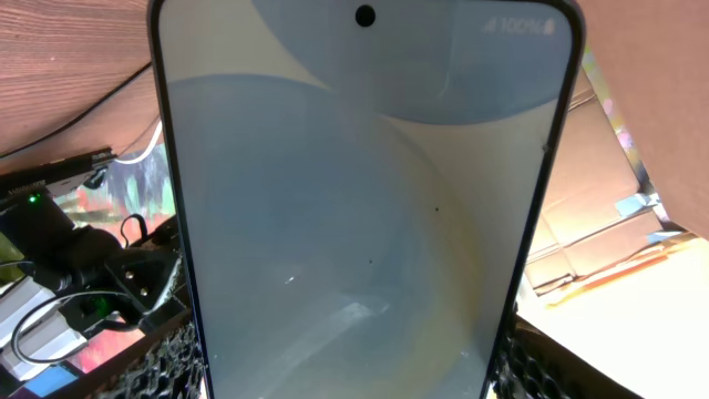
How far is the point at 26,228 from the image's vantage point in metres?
0.418

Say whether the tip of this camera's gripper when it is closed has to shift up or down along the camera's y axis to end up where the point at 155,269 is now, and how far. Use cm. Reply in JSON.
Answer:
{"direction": "down", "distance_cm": 3.3}

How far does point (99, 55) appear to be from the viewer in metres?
0.336

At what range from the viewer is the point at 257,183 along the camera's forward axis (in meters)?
0.073

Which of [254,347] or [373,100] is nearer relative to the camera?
[373,100]

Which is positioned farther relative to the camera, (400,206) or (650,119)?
(650,119)

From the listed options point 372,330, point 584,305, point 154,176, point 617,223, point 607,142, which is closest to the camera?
point 372,330

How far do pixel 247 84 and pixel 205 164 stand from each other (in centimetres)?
1.8

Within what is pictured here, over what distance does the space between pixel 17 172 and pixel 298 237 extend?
1.775 ft

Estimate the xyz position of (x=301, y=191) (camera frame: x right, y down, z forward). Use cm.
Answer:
(-1.1, -0.2, 7.4)

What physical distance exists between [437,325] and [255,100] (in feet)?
0.211

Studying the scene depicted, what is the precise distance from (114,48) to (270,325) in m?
0.373

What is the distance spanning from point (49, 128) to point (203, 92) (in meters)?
0.459

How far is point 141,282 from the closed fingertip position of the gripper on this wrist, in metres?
0.333

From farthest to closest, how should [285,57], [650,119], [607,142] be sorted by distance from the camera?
1. [607,142]
2. [650,119]
3. [285,57]

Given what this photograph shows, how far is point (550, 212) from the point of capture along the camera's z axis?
88.8 centimetres

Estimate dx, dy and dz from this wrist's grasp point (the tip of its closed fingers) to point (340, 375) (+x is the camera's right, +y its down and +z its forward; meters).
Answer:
(-0.003, 0.011, -0.003)

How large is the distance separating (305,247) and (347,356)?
0.032 m

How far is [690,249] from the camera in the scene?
0.863 metres

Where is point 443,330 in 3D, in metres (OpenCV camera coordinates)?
(0.021, 0.031, 0.086)

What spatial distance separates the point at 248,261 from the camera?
0.080 m

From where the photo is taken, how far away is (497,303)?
8.3cm

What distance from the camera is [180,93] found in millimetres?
67

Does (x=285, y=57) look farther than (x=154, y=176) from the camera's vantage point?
No

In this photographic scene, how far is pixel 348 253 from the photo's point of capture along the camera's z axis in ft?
0.260

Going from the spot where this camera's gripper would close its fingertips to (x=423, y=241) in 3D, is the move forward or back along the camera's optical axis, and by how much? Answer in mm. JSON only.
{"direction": "back", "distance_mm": 17}

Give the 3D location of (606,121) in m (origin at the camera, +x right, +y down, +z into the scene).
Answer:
(0.560, -0.175, 0.795)
